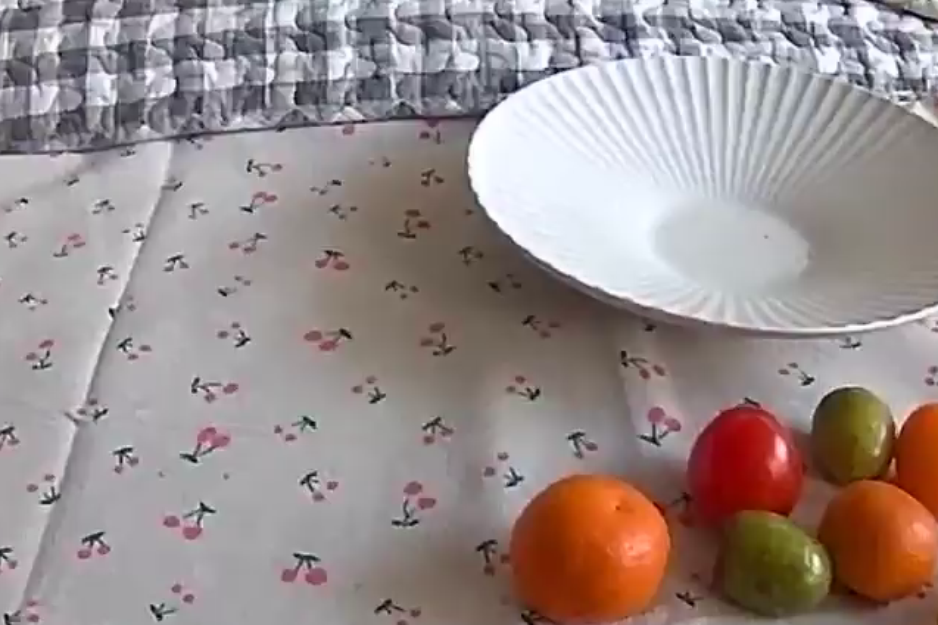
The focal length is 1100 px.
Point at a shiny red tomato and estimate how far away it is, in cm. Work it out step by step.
Pixel: (742, 463)
Edge pixels: (686, 473), (803, 452)
Span in the image = √((803 - 686)² + (473 - 452)²) = 119 px
Actual span ≈ 3.6 cm
Depth = focal length × actual span / span in the image = 1100 × 3.6 / 119 = 33.3 cm
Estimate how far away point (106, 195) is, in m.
0.49
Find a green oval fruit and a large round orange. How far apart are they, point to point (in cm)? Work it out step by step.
Green oval fruit: pixel (775, 569), depth ≈ 29.4 cm
Large round orange: pixel (586, 543), depth ≈ 28.7 cm
Difference across the image ≈ 5.4 cm
Depth difference = 29.4 - 28.7 = 0.7 cm
Straight-line distance = √(difference across the image² + depth difference²) = √(5.4² + 0.7²) = 5.4 cm
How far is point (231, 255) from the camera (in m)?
0.45
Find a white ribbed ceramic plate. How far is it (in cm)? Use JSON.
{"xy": [759, 196], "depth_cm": 46.7}
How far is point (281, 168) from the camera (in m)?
0.50
